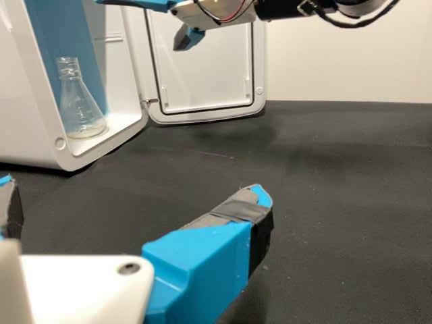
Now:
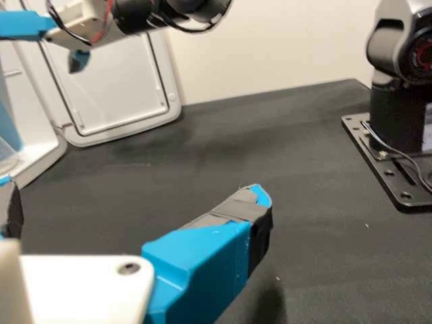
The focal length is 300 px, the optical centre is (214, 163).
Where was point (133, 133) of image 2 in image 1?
[213, 120]
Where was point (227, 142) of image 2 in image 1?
[318, 150]
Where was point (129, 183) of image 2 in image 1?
[211, 173]
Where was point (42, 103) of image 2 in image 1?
[135, 74]
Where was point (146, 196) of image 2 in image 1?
[231, 191]
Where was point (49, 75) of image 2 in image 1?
[148, 48]
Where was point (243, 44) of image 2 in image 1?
[347, 46]
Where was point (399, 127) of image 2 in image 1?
out of view
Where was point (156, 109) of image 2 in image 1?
[240, 100]
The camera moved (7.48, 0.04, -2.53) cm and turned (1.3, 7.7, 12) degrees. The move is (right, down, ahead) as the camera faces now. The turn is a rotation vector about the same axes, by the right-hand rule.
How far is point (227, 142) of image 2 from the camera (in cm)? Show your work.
Match in image 1: (318, 150)
Lens distortion: small
Corrected for the turn = (318, 150) rotated by (-1.3, -7.7, -12) degrees = (271, 141)
Shift in x = 271 − 227 = 44 px
Pixels from centre = 271 − 214 = 57 px
Depth = (focal length × move right − pixels from centre × move ahead) / shift = (300 × 7.48 − 57 × (-2.53)) / 44 = (2244 − (-144.21)) / 44 = 2388.21 / 44 = 54.3 cm
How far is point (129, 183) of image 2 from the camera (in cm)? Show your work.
Match in image 1: (211, 173)
Lens distortion: small
Corrected for the turn = (211, 173) rotated by (-1.3, -7.7, -12) degrees = (174, 185)
Shift in x = 174 − 129 = 45 px
Pixels from centre = 174 − 214 = -40 px
Depth = (focal length × move right − pixels from centre × move ahead) / shift = (300 × 7.48 − (-40) × (-2.53)) / 45 = (2244 − 101.2) / 45 = 2142.8 / 45 = 47.6 cm
